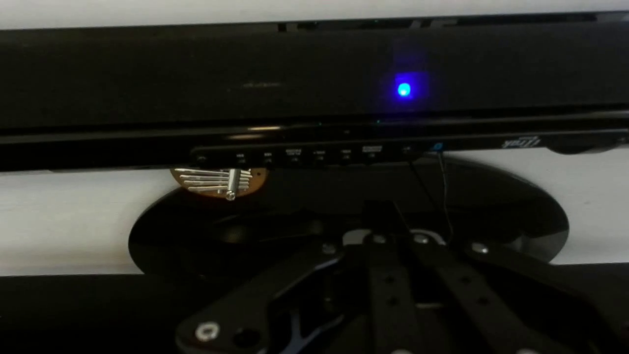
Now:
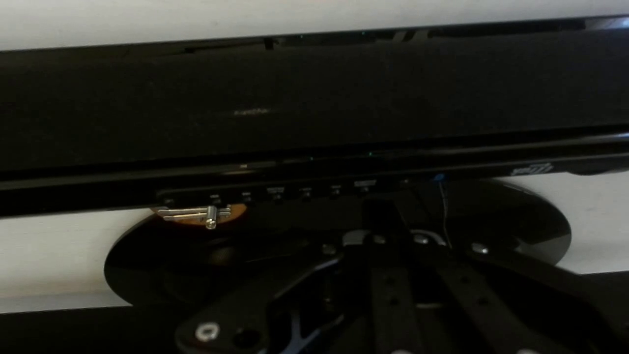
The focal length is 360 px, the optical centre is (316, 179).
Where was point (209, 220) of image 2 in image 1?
[229, 192]
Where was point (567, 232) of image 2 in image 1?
[565, 227]
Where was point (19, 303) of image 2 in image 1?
[47, 273]
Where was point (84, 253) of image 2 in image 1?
[111, 225]
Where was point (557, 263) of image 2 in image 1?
[554, 258]
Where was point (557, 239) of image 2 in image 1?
[554, 235]
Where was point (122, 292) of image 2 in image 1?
[144, 267]
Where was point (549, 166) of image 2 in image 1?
[537, 139]
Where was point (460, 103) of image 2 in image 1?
[459, 81]
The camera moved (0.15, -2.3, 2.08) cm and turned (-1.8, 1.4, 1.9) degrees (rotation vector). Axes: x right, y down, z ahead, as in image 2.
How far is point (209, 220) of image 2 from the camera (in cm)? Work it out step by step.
In image 1: (229, 192)
Lens distortion: small
Corrected for the turn = (229, 192) rotated by (1.8, -1.4, -1.9) degrees = (220, 184)
Shift in y = 184 - 220 = -36 px
Pixels from centre = 184 - 179 = 5 px
Depth = (focal length * move down - pixels from centre * move ahead) / shift = (360 * (-2.3) - 5 * 2.08) / (-36) = (-828 - 10.4) / (-36) = -838.4 / (-36) = 23.3 cm
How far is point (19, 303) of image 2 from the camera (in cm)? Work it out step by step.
In image 1: (47, 273)
Lens distortion: small
Corrected for the turn = (47, 273) rotated by (1.8, -1.4, -1.9) degrees = (38, 272)
Shift in y = 272 - 303 = -31 px
Pixels from centre = 272 - 179 = 93 px
Depth = (focal length * move down - pixels from centre * move ahead) / shift = (360 * (-2.3) - 93 * 2.08) / (-31) = (-828 - 193.44) / (-31) = -1021.44 / (-31) = 32.9 cm
